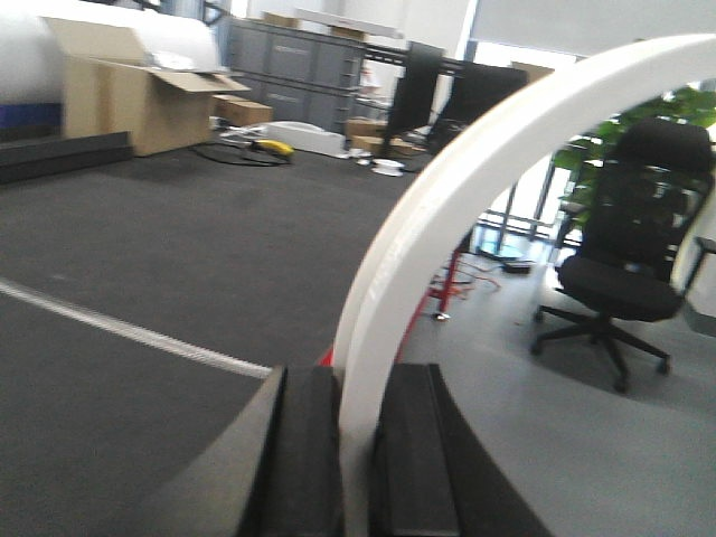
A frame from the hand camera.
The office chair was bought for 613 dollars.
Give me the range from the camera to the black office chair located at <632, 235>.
253.1 centimetres
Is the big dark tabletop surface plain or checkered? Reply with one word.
Plain
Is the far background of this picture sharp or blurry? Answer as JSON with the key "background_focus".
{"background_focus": "blurry"}
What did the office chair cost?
The office chair cost 613 dollars.
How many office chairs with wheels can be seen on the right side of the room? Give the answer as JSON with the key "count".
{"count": 1}
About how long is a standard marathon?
A standard marathon is about 42.2 kilometres long.
